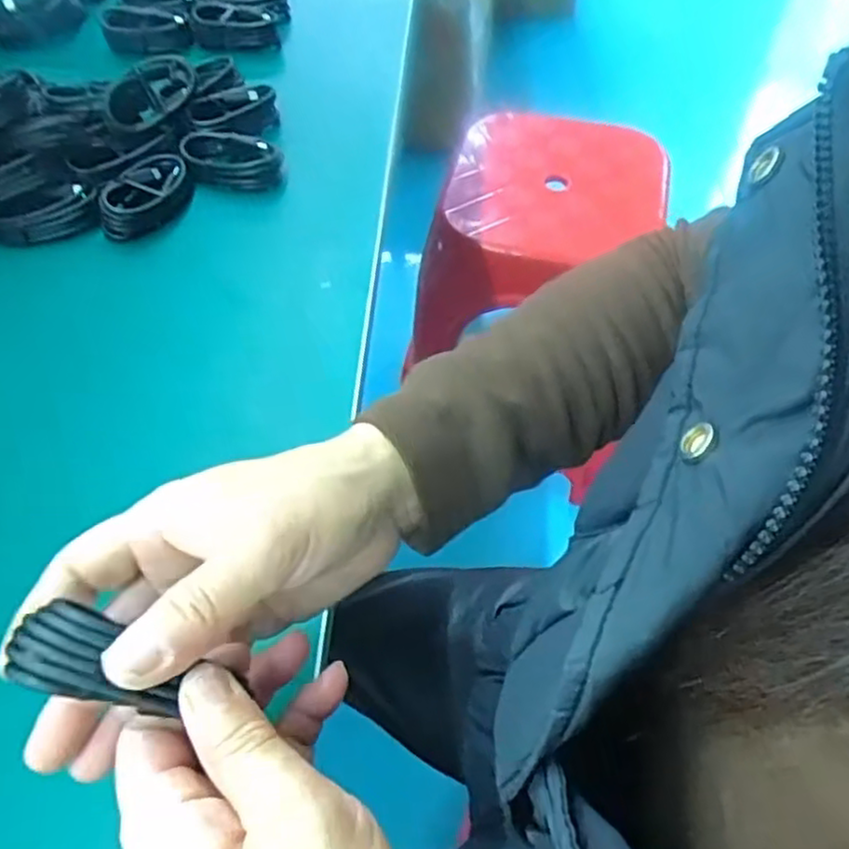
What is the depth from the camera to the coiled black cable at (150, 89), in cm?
50.0
